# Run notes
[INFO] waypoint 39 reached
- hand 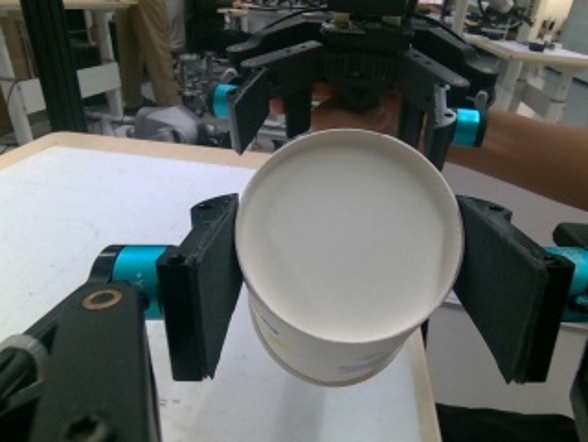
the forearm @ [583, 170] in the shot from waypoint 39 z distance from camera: 0.3 m
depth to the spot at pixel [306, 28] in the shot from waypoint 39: 0.2 m
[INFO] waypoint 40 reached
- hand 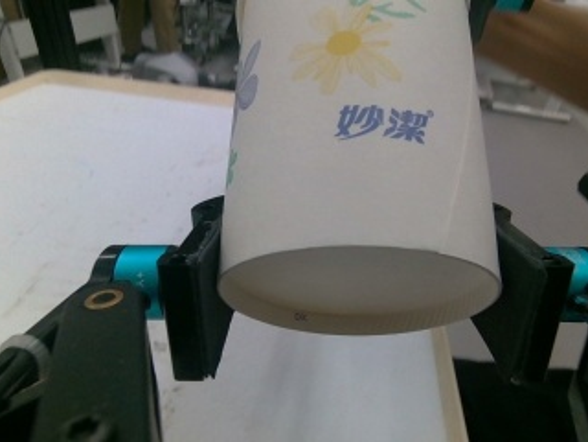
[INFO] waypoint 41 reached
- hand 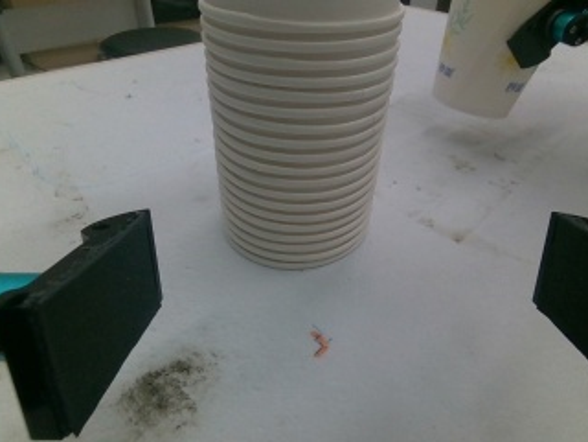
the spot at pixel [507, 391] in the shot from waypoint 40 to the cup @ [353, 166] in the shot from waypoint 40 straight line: 0.4 m
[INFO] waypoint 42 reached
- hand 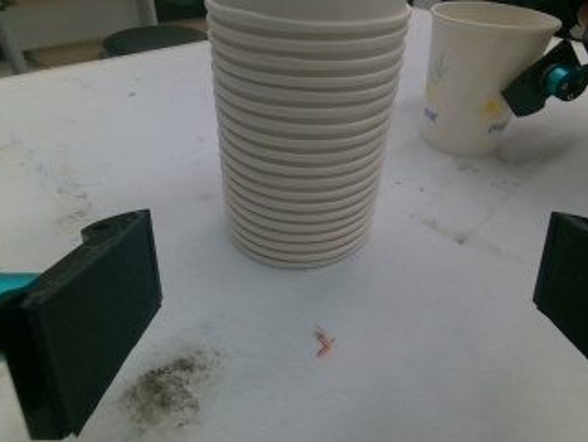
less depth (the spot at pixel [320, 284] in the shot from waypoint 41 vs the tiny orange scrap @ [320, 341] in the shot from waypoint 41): the tiny orange scrap @ [320, 341] in the shot from waypoint 41
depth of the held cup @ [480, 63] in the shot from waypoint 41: 0.2 m
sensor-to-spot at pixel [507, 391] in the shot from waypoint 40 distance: 0.3 m
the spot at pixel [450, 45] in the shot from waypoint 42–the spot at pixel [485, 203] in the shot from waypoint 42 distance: 0.1 m
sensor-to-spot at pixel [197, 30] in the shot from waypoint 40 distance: 3.0 m
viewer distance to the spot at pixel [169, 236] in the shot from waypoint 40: 0.3 m
